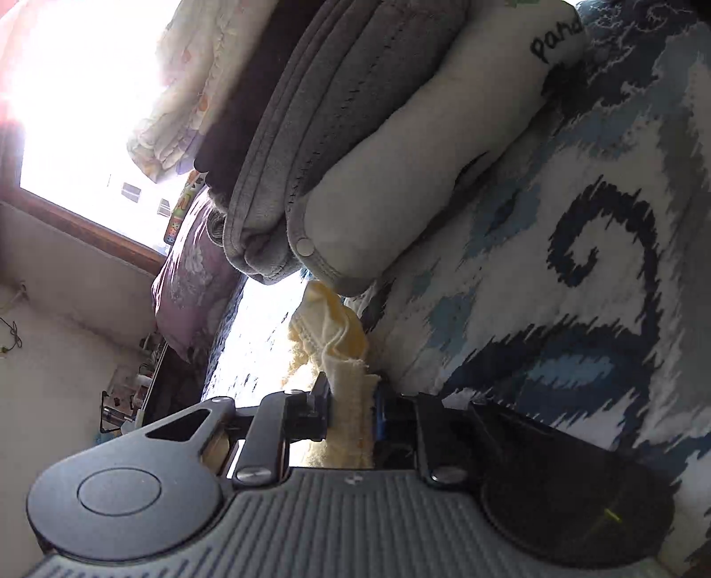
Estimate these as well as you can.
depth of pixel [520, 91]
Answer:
about 10.3 cm
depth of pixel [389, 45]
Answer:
about 11.7 cm
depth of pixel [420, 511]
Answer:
about 4.7 cm
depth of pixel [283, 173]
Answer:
about 17.3 cm
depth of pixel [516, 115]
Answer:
about 11.0 cm
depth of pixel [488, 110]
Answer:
about 11.2 cm
